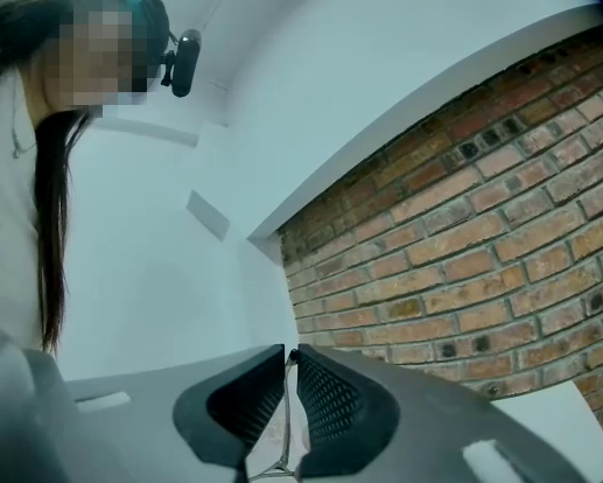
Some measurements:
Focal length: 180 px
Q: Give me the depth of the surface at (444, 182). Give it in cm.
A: Roughly 36.5cm.
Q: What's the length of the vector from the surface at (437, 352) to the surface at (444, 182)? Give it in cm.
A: About 41.2cm apart.
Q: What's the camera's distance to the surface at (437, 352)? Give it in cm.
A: 30.6cm, roughly.
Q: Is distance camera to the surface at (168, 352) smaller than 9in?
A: nope
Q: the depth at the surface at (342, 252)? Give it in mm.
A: 558mm, roughly.
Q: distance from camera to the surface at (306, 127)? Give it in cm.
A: 51.4cm or so.
